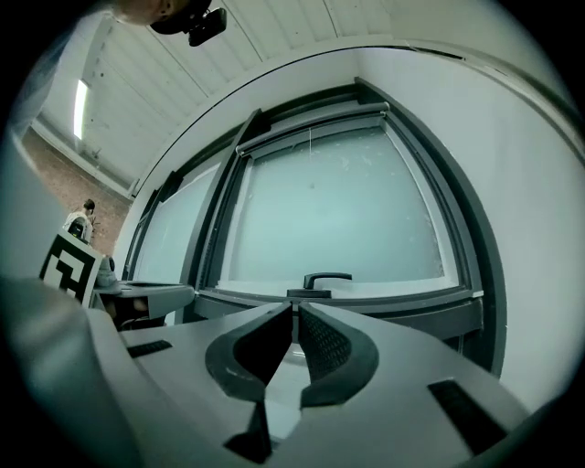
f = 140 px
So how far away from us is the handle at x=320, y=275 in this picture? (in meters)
0.346 meters
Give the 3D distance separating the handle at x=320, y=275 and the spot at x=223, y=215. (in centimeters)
49.4 centimeters
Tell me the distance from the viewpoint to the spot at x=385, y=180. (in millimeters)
405 millimeters
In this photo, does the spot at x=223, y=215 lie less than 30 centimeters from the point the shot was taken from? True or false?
False
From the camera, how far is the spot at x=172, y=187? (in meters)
1.604 meters
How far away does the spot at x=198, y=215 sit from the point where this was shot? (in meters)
0.563 meters
